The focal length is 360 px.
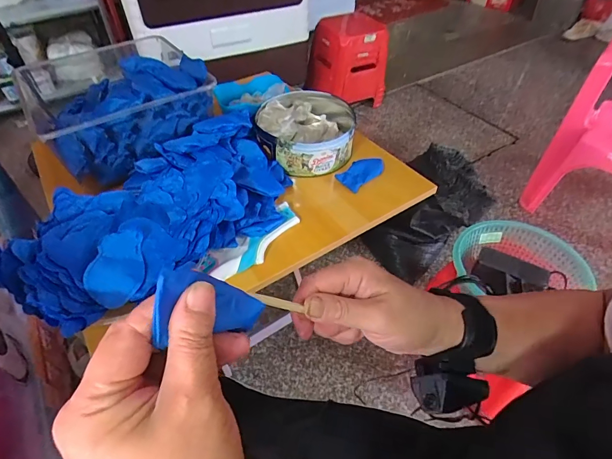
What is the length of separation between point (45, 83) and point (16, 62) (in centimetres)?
49.4

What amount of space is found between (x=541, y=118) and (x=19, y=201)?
199.0 cm

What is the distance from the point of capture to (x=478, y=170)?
1.384 meters

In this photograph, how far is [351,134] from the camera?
2.163 ft

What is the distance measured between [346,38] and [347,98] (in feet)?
1.121

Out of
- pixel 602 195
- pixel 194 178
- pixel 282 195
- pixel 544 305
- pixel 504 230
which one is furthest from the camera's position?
pixel 602 195

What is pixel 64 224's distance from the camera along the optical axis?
49.7cm

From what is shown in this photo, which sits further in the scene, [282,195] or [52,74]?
[52,74]

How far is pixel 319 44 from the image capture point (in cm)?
146.9

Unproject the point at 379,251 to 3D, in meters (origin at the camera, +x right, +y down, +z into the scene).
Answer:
(0.213, 0.065, 1.073)

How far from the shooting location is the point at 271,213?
57.5cm

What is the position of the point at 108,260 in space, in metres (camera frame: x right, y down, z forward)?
(-0.261, 0.041, 0.459)

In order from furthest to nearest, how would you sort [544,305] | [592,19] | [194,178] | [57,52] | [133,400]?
1. [592,19]
2. [57,52]
3. [194,178]
4. [544,305]
5. [133,400]

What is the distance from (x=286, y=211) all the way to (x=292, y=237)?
0.045 metres

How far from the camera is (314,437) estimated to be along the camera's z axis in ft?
1.580

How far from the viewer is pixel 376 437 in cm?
47.1

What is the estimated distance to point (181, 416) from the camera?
5.89 inches

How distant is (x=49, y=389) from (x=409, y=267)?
3.038 ft

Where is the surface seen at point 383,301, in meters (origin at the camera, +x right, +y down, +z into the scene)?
(0.056, 0.052, 0.267)

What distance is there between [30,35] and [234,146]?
1477mm

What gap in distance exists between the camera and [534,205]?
3.962ft

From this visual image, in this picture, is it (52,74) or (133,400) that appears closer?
(133,400)

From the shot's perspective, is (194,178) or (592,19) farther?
(592,19)
